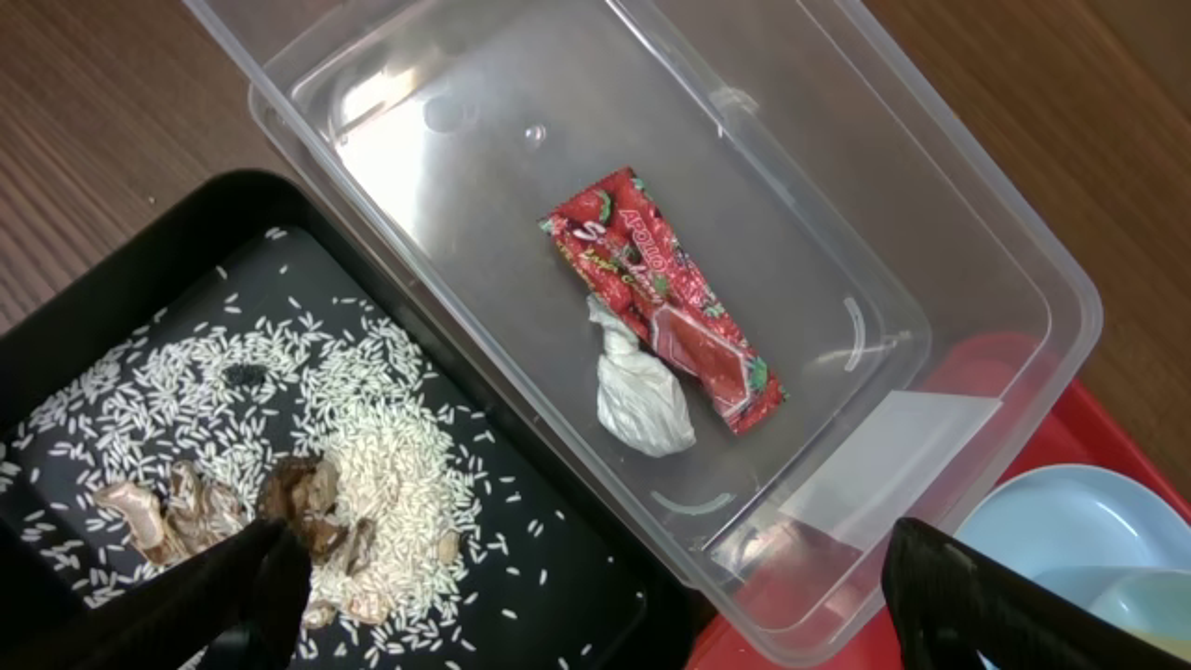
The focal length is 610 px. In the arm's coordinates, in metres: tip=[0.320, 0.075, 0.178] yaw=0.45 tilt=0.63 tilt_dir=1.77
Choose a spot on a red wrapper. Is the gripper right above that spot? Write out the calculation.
Red wrapper: pixel (609, 229)
Spot straight below the gripper: (521, 469)
Error right in the picture: about 0.036 m
Error up in the picture: about 0.109 m
Picture right, in the arm's axes = (cos(yaw), sin(yaw)) = (cos(0.45), sin(0.45)) = (0.900, 0.435)
Picture up, in the arm's axes = (-sin(yaw), cos(yaw)) = (-0.435, 0.900)
Move = error right * picture right + error up * picture up = 0.036 * (0.900, 0.435) + 0.109 * (-0.435, 0.900) = (-0.015, 0.114) m
New position = tip + move = (0.320, 0.075) + (-0.015, 0.114) = (0.305, 0.189) m
Length of the move = sqrt((-0.015)^2 + 0.114^2) = 0.115 m
Lined up (within 0.02 m)? 0.115 >= 0.02, so no
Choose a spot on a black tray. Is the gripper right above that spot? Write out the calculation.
Black tray: pixel (609, 603)
Spot straight below the gripper: (521, 469)
Error right in the picture: about 0.042 m
Error up in the picture: about -0.061 m
Picture right, in the arm's axes = (cos(yaw), sin(yaw)) = (cos(0.45), sin(0.45)) = (0.900, 0.435)
Picture up, in the arm's axes = (-sin(yaw), cos(yaw)) = (-0.435, 0.900)
Move = error right * picture right + error up * picture up = 0.042 * (0.900, 0.435) + (-0.061) * (-0.435, 0.900) = (0.064, -0.037) m
New position = tip + move = (0.320, 0.075) + (0.064, -0.037) = (0.384, 0.038) m
Length of the move = sqrt(0.064^2 + (-0.037)^2) = 0.074 m
Lined up (within 0.02 m)? 0.074 >= 0.02, so no
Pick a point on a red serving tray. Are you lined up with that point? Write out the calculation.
Red serving tray: pixel (1082, 436)
Spot straight below the gripper: (521, 469)
Error right in the picture: about 0.304 m
Error up in the picture: about 0.015 m
Picture right, in the arm's axes = (cos(yaw), sin(yaw)) = (cos(0.45), sin(0.45)) = (0.900, 0.435)
Picture up, in the arm's axes = (-sin(yaw), cos(yaw)) = (-0.435, 0.900)
Move = error right * picture right + error up * picture up = 0.304 * (0.900, 0.435) + 0.015 * (-0.435, 0.900) = (0.267, 0.146) m
New position = tip + move = (0.320, 0.075) + (0.267, 0.146) = (0.587, 0.221) m
Length of the move = sqrt(0.267^2 + 0.146^2) = 0.304 m
Lined up (within 0.02 m)? 0.304 >= 0.02, so no
